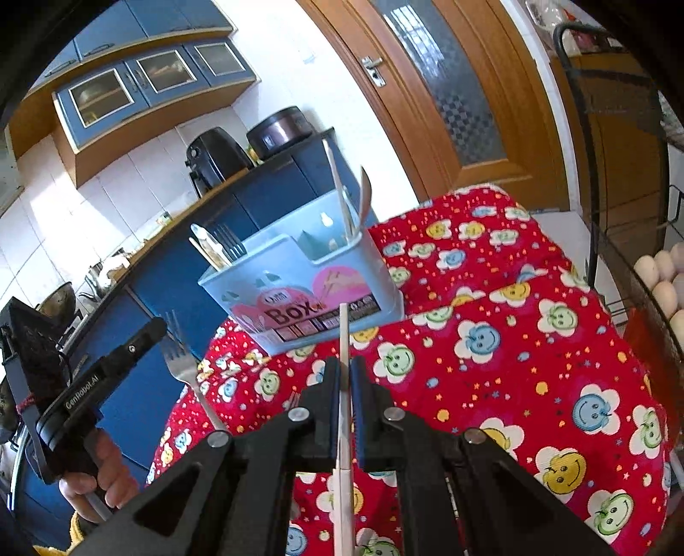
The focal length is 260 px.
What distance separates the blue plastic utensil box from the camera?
0.234 m.
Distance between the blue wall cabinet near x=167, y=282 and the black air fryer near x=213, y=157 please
0.606 m.
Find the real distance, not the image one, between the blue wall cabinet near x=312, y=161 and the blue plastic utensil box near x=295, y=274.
1.079 m.
